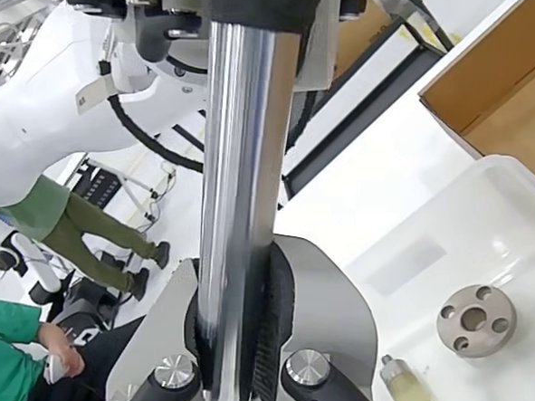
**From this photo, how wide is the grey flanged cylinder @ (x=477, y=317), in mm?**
55 mm

